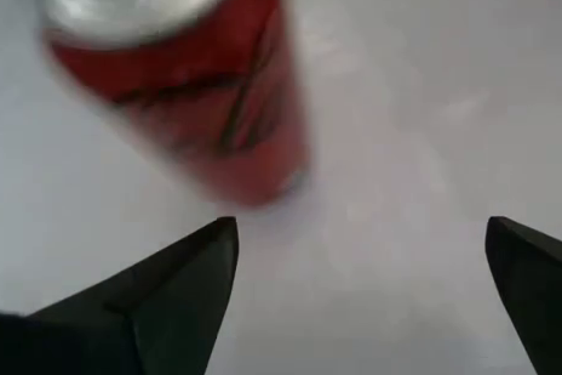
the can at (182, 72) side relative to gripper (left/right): Left.
